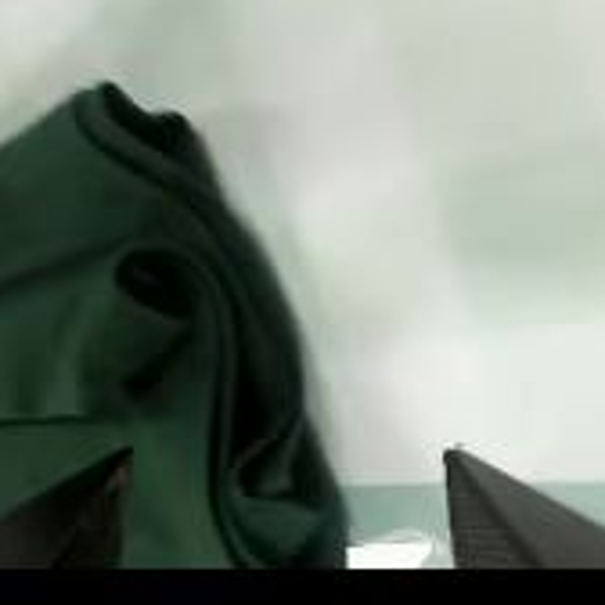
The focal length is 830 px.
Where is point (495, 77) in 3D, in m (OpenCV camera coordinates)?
(0.043, -0.050, 0.185)

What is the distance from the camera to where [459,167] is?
0.651 ft

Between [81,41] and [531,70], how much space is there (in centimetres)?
13.7

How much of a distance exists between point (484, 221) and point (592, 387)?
4.8 centimetres

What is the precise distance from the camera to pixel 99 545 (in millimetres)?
168

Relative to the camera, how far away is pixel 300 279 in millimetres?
239

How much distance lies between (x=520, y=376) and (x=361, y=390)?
0.050 m

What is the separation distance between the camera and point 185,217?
0.786ft

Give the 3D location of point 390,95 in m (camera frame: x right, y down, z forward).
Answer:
(0.021, -0.050, 0.200)

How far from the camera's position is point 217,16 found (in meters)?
0.217

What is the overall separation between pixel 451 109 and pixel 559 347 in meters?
0.063

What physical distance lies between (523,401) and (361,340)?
0.157 feet

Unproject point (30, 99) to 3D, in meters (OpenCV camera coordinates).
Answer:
(-0.090, -0.067, 0.271)

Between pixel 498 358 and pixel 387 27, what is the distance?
8.7cm

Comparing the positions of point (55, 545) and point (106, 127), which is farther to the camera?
point (106, 127)

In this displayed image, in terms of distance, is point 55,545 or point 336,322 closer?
point 55,545

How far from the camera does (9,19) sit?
26.0 centimetres

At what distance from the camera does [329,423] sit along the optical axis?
256mm

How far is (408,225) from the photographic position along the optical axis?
212 mm

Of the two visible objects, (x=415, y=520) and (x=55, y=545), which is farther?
(x=415, y=520)

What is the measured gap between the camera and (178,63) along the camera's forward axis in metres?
0.231
